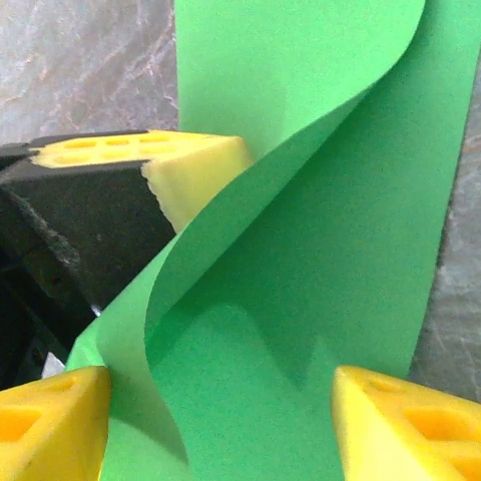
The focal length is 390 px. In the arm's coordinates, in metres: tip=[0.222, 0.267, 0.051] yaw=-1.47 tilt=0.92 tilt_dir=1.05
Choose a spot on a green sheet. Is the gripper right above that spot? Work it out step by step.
Green sheet: at (298, 278)
Spot straight below the gripper: (305, 357)
Error right in the picture ≈ -0.002 m
Error up in the picture ≈ 0.024 m
Picture right, in the arm's axes = (cos(yaw), sin(yaw)) = (cos(-1.47), sin(-1.47)) = (0.101, -0.995)
Picture up, in the arm's axes = (-sin(yaw), cos(yaw)) = (0.995, 0.101)
Move = error right × picture right + error up × picture up = -0.002 × (0.101, -0.995) + 0.024 × (0.995, 0.101) = (0.024, 0.004) m
Target = tip + move = (0.222, 0.267) + (0.024, 0.004) = (0.246, 0.271) m
Distance to move = √(0.024² + 0.004²) = 0.024 m
Lined up (within 0.02 m)? 0.024 ≥ 0.02, so no
